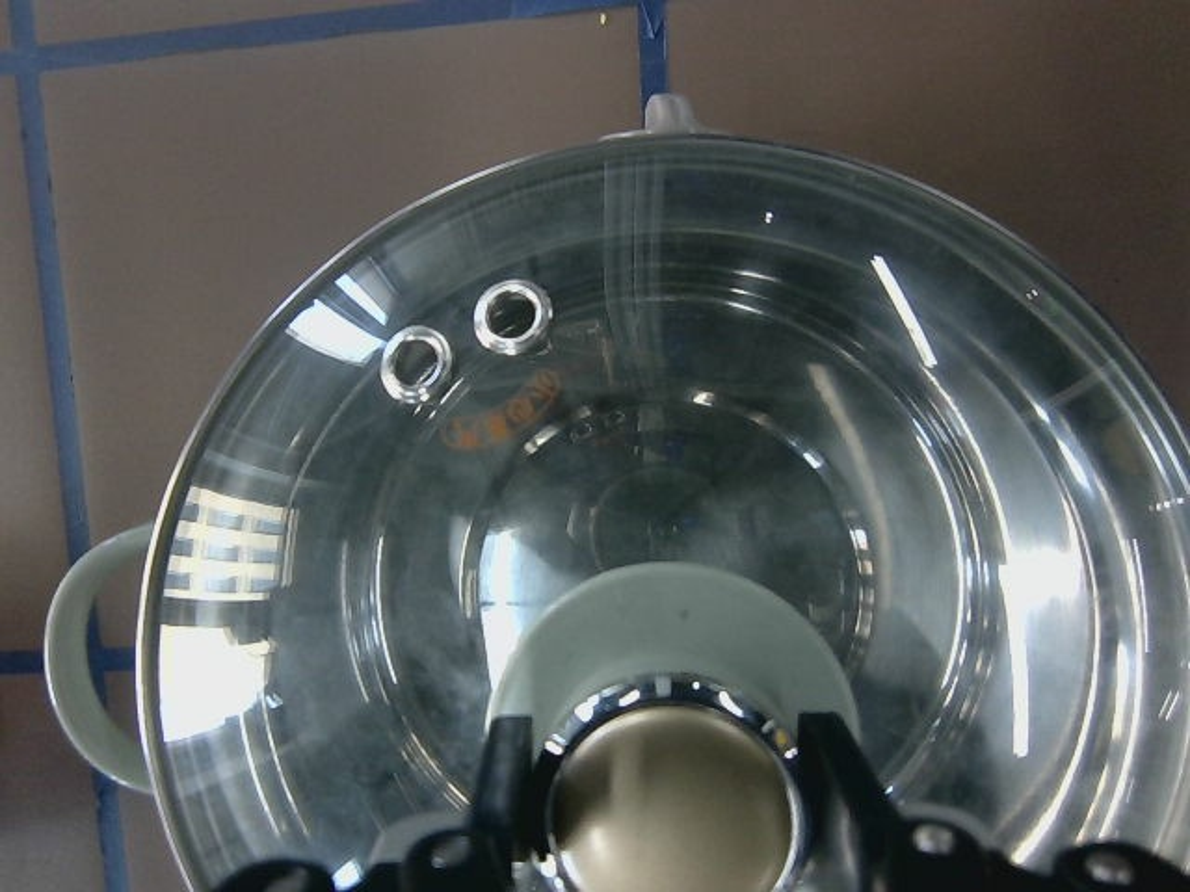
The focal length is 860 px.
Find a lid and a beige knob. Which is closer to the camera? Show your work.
Lid: at (534, 407), depth ≈ 23.7 cm
Beige knob: at (672, 800), depth ≈ 13.1 cm
Comparison: 13.1 < 23.7
Closer to the camera: beige knob
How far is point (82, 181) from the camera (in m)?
0.330
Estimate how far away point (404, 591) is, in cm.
24.2
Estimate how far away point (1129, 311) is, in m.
0.301
